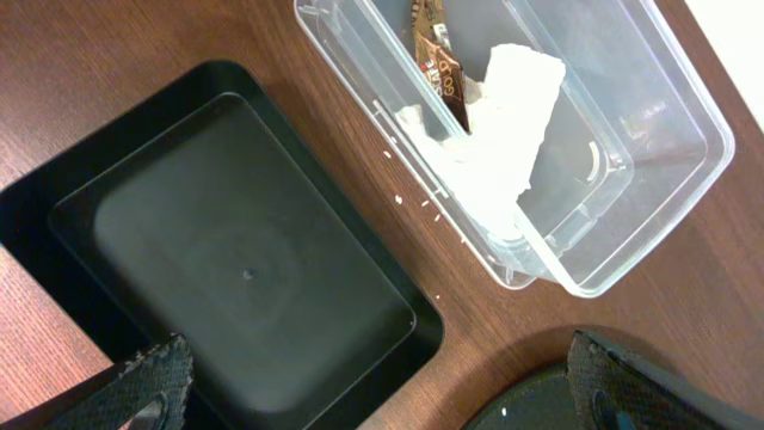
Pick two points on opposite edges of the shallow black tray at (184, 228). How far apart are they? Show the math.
Real size ≈ 19.4 cm
Edge pixels: (114, 360), (334, 186)
Apparent size = √((334 - 114)² + (360 - 186)²) = 280 px
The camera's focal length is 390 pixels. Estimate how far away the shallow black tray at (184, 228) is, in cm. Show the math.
Distance from the camera = focal length · real size / apparent size = 390 · 19.4 / 280 = 27.0 cm
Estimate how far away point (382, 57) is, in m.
0.285
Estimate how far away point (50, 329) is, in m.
0.273
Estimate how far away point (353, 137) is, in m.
0.331
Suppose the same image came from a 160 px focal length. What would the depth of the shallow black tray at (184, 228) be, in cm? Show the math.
Distance from the camera = focal length · real size / apparent size = 160 · 19.4 / 280 = 11.1 cm
